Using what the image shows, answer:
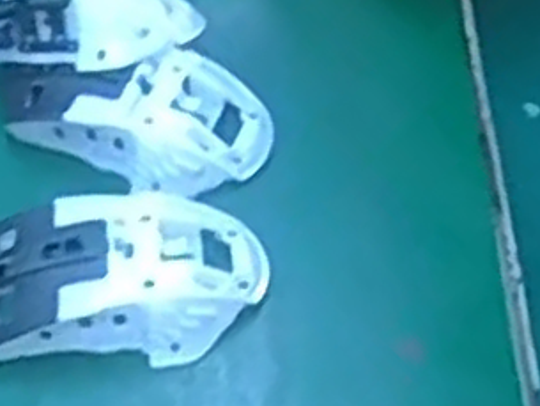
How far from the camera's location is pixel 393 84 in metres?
0.55

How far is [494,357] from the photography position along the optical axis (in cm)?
45.4

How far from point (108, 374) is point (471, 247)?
15.4 centimetres

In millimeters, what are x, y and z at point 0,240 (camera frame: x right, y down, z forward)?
(-106, 15, 462)

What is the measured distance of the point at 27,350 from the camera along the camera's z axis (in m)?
0.45

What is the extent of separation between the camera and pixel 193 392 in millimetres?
446

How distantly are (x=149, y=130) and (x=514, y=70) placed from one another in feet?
0.54

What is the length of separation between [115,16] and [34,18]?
35 millimetres

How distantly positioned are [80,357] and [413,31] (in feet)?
0.72

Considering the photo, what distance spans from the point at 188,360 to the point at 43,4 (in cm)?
15.6

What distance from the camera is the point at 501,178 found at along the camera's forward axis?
1.627 ft

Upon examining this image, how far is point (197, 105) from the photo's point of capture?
492mm

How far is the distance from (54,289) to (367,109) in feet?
0.60

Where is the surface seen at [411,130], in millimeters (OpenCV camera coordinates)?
(63, -33, 534)

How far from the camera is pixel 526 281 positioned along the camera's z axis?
46.8 centimetres

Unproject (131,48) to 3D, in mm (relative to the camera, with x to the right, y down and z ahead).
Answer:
(-57, -64, 482)

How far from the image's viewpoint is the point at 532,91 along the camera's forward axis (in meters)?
0.51

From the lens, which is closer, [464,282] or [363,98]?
[464,282]

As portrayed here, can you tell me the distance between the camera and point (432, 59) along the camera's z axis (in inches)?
21.37
